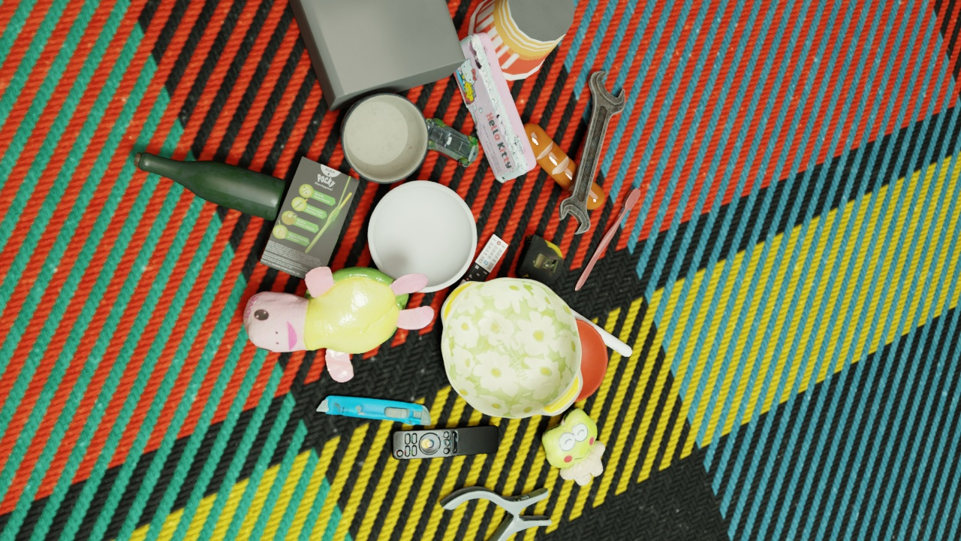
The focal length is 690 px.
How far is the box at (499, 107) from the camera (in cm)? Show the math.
Edges: (464, 38), (517, 176)
True size: about 20.5 cm
Size in pixels = sqrt((517 - 464)^2 + (176 - 38)^2) = 148 px
Depth = focal length * true size / size in pixels = 690 * 20.5 / 148 = 95.6 cm
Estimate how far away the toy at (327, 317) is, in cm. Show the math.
Edges: (244, 308), (433, 317)
True size: about 24.2 cm
Size in pixels = sqrt((433 - 244)^2 + (317 - 308)^2) = 189 px
Depth = focal length * true size / size in pixels = 690 * 24.2 / 189 = 88.3 cm
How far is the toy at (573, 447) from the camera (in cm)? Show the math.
Edges: (558, 425), (599, 475)
True size: about 9.5 cm
Size in pixels = sqrt((599 - 558)^2 + (475 - 425)^2) = 65 px
Depth = focal length * true size / size in pixels = 690 * 9.5 / 65 = 100.8 cm
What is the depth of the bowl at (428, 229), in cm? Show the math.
Edges: (423, 180), (423, 292)
True size: about 15.3 cm
Size in pixels = 292 - 180 = 112 px
Depth = focal length * true size / size in pixels = 690 * 15.3 / 112 = 94.3 cm
